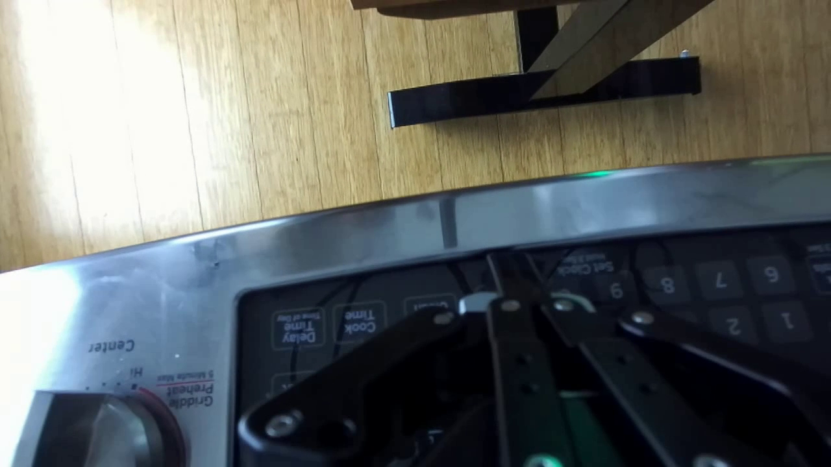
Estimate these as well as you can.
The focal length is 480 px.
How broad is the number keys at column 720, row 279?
0.6 inches
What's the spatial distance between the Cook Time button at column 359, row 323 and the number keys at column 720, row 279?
5.2 inches
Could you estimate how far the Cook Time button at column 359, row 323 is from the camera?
6.8 inches
